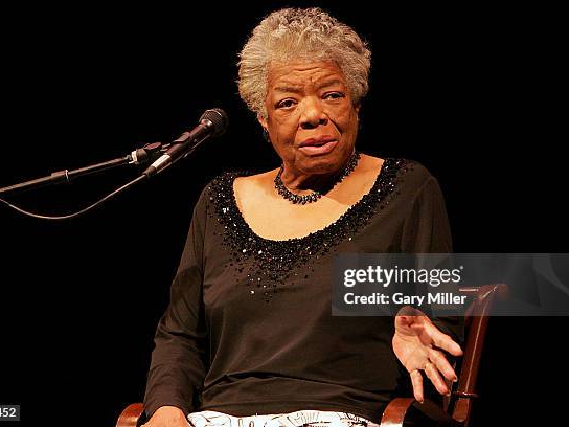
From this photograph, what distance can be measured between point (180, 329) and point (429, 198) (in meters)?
0.86

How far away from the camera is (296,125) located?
5.32m

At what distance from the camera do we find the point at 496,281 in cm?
543

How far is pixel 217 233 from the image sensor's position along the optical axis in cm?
558

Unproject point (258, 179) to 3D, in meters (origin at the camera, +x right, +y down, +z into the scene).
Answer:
(-0.07, -0.10, 5.82)

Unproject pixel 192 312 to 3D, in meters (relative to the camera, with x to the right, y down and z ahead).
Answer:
(-0.26, 0.28, 5.58)

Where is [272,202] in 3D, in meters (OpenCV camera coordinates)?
(-0.03, -0.03, 5.59)

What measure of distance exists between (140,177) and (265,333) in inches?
27.8

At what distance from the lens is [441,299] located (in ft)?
16.2

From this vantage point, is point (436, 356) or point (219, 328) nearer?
point (436, 356)

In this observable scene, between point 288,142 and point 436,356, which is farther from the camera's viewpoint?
point 288,142

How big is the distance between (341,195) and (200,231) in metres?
0.49

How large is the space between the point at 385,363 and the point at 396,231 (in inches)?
13.9

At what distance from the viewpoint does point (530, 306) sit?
5.48 meters

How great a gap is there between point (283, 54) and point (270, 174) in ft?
1.91

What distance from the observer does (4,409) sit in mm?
6464

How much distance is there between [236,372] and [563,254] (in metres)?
0.98

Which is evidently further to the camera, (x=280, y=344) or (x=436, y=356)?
(x=280, y=344)

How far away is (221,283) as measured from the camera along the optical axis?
539 centimetres

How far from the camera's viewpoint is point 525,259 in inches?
216

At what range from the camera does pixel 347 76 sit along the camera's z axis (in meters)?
5.36
